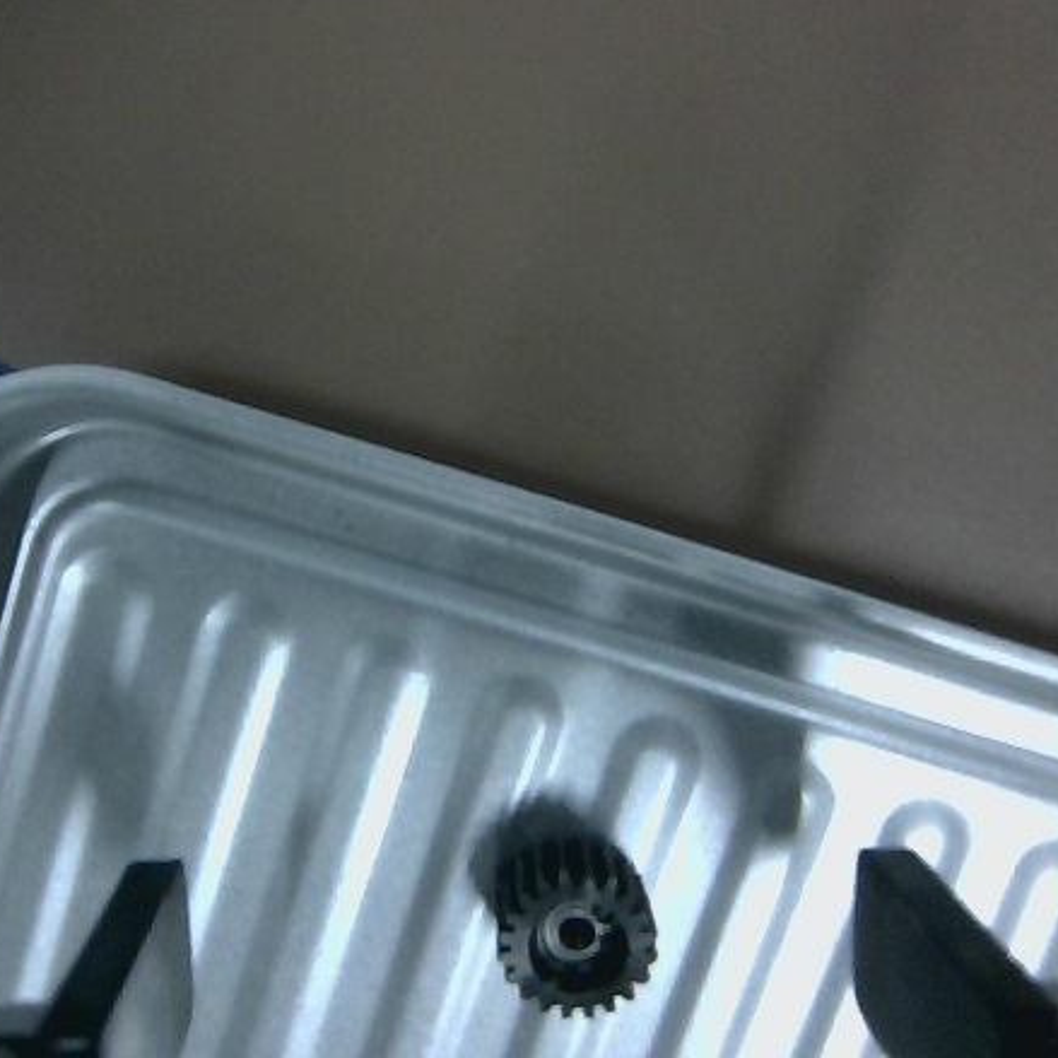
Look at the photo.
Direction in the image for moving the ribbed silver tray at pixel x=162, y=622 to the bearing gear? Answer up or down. Down
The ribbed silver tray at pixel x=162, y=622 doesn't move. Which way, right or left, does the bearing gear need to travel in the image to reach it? Left
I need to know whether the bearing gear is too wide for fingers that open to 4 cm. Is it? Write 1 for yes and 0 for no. 0
